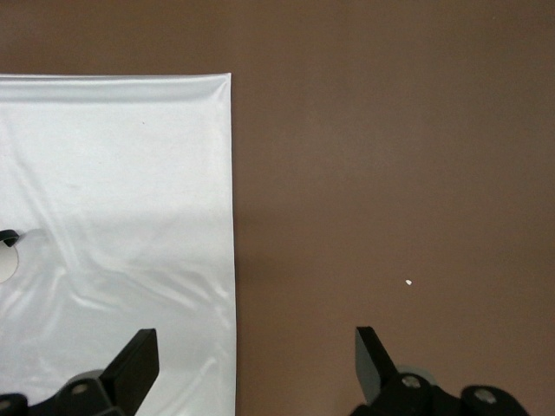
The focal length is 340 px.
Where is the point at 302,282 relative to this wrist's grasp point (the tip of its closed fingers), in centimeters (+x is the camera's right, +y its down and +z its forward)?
(5.0, 6.9, 42.3)

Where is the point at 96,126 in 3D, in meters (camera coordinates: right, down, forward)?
(-0.309, -0.139, 0.563)

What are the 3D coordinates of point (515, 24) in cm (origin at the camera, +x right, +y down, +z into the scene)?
(38.3, -30.0, 54.0)

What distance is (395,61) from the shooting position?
21.60 inches

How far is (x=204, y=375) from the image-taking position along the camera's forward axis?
1.978 ft

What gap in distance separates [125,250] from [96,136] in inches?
7.92

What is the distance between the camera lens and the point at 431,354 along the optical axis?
0.595m

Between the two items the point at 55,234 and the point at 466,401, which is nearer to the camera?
the point at 466,401

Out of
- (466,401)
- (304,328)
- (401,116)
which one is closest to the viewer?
(466,401)

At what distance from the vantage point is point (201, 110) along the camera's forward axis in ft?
1.830

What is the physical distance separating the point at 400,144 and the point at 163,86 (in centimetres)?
40.7

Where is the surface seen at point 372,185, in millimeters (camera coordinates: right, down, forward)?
(157, -40, 569)

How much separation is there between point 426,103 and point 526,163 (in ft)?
0.655

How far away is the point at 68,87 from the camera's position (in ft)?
1.826

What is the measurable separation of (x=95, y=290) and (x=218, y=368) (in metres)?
0.260

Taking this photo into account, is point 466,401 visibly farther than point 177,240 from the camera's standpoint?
No

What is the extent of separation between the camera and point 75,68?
556 mm

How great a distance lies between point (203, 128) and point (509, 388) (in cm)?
70.9

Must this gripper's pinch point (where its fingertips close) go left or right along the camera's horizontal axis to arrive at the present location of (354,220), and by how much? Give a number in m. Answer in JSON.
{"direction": "right", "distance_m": 0.138}

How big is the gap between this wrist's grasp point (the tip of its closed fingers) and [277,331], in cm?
46.0

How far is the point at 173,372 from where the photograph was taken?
0.603 m

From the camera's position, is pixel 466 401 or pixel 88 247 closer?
pixel 466 401

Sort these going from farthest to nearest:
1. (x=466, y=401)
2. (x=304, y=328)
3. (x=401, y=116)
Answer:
(x=304, y=328)
(x=401, y=116)
(x=466, y=401)

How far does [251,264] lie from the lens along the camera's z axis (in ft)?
1.917

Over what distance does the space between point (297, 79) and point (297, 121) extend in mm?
69

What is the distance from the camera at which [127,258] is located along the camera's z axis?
0.584 m

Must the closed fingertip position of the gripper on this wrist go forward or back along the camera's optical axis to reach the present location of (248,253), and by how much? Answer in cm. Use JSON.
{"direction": "forward", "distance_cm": 41.9}
